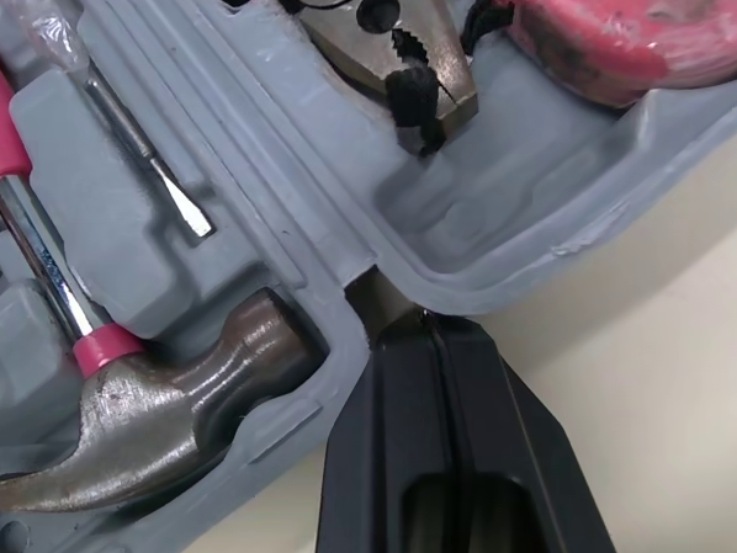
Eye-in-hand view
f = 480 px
The depth of pixel (x=127, y=359) is 3.8 inches.
The depth of pixel (x=49, y=70) is 4.4 inches.
The depth of pixel (x=345, y=313) is 3.5 inches.
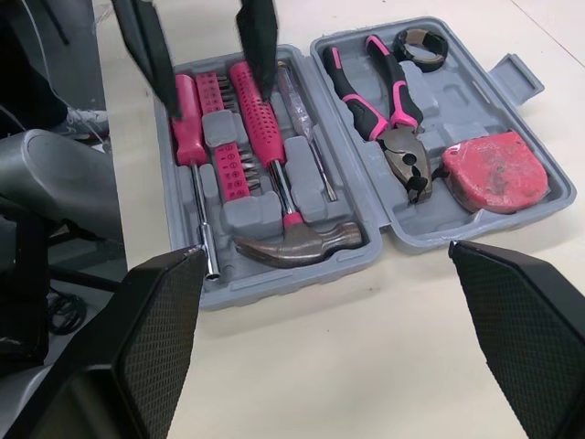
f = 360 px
The depth of pixel (x=466, y=283) is 3.7 inches.
The depth of pixel (x=264, y=130) is 10.0 inches.
The depth of pixel (x=321, y=425) is 7.2 inches.
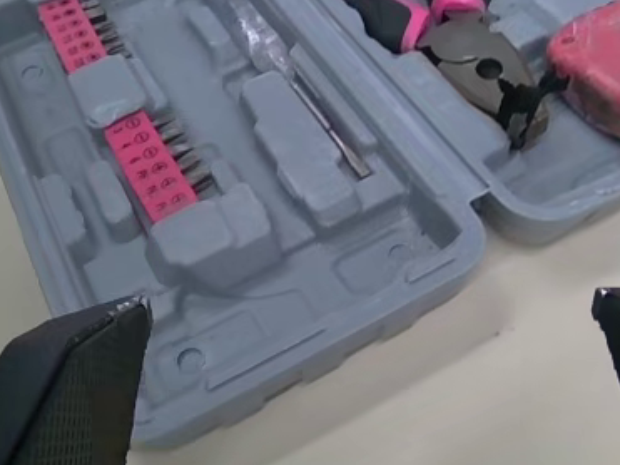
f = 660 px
The depth of pixel (x=35, y=97) is 9.8 inches.
The depth of pixel (x=54, y=363) is 2.8 inches.
The depth of pixel (x=144, y=305) is 4.0 inches.
